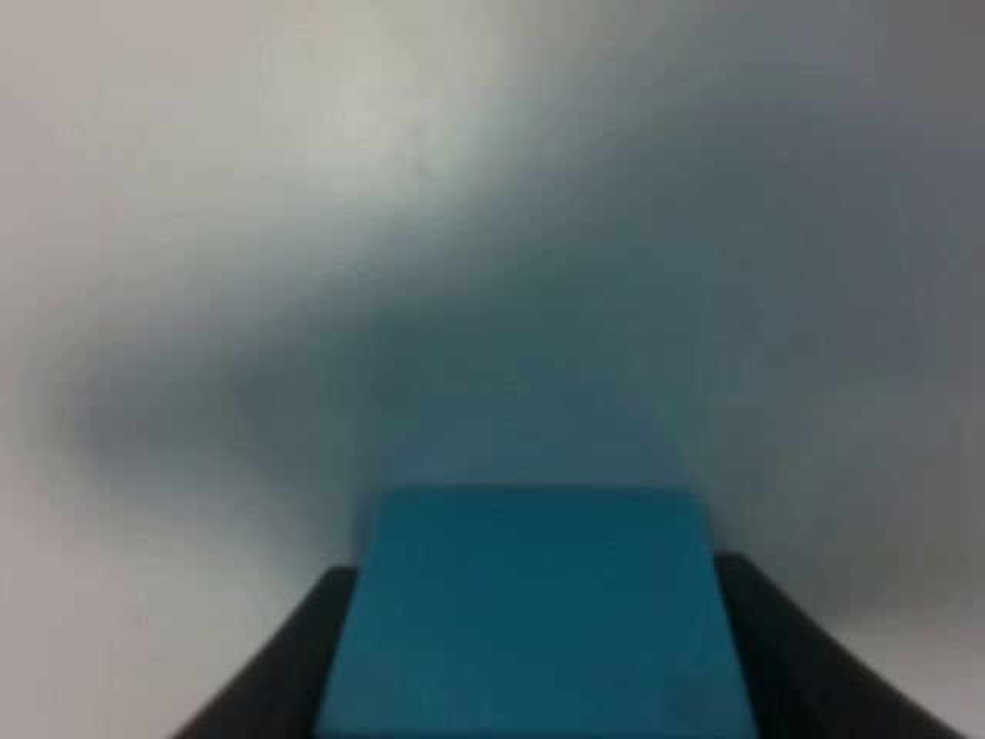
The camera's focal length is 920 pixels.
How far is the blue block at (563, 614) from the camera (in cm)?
9.8
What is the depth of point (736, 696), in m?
0.089
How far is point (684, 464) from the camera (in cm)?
11.2
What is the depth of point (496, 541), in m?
0.109
